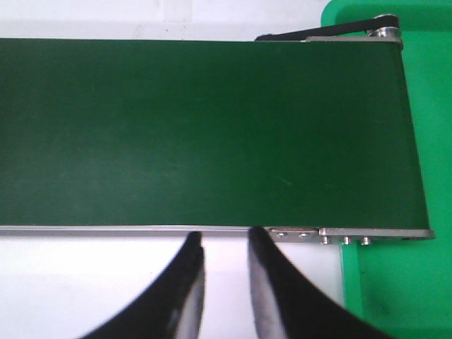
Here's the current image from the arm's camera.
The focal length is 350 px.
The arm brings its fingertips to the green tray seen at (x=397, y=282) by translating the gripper 143mm right, 129mm down and 145mm forward.
